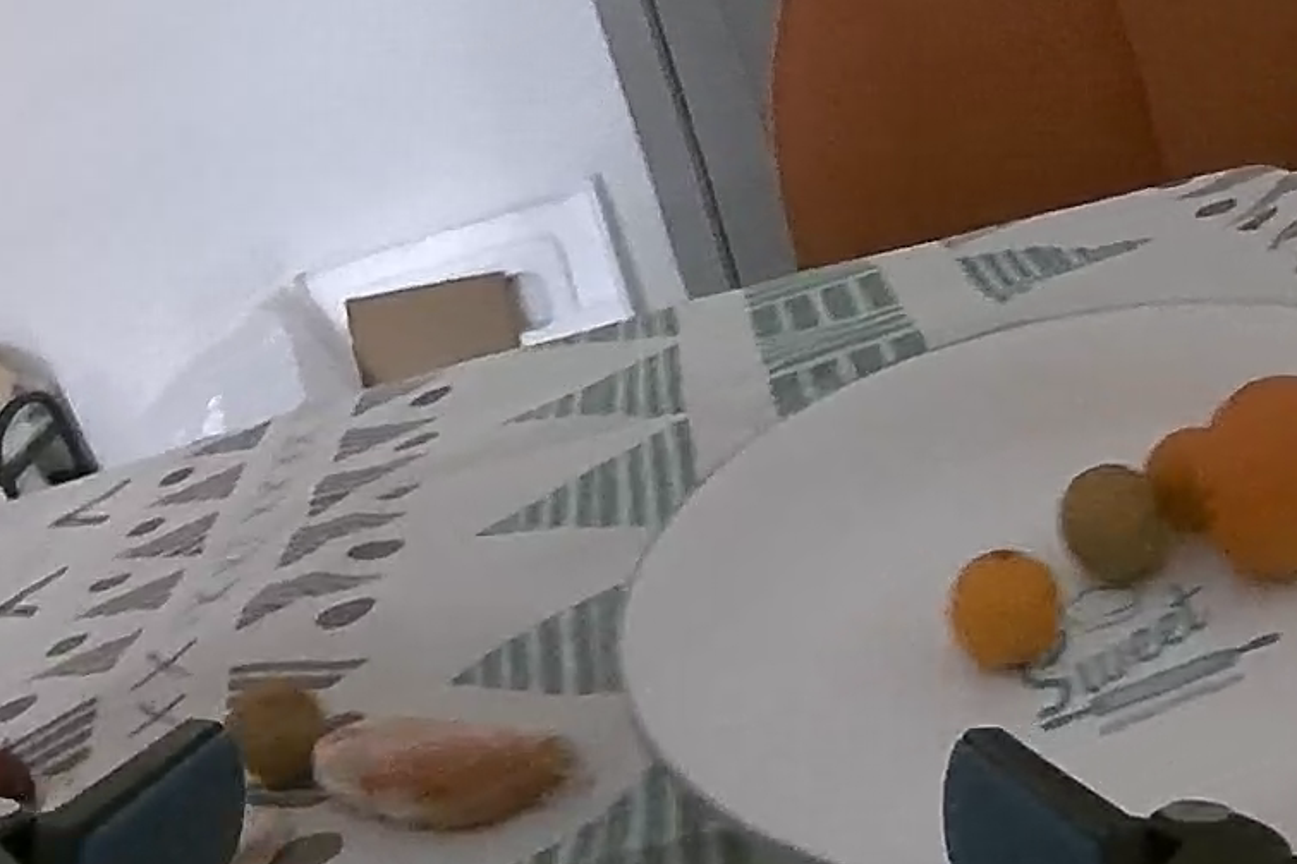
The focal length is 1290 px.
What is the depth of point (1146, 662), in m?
0.25
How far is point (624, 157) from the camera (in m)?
1.71
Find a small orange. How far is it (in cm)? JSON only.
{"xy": [1002, 598], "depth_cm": 25.6}
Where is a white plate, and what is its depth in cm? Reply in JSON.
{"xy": [803, 682], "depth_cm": 26.5}
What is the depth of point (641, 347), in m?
0.51
